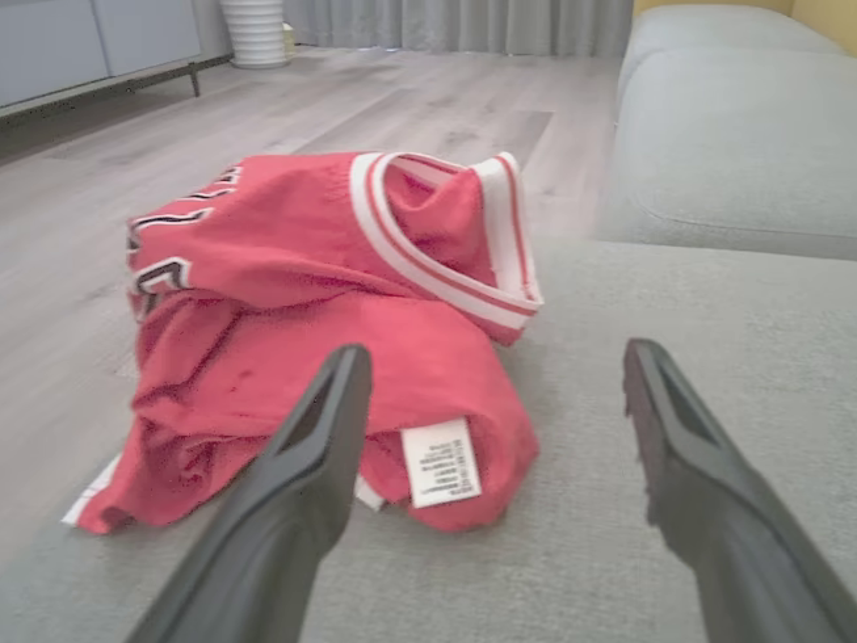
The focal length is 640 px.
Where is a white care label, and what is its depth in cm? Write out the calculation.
Location: (442, 470)
Endpoints: (433, 424), (448, 501)
Span in pixels = sqrt((448 - 433)**2 + (501 - 424)**2) = 78 px
Physical span ~ 3.0 cm
Distance = focal length * physical span / span in pixels = 640 * 3.0 / 78 = 24.6 cm
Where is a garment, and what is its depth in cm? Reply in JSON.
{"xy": [331, 249], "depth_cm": 29.1}
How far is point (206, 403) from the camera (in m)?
0.270
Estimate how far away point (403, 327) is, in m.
0.272
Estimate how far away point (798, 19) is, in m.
2.405
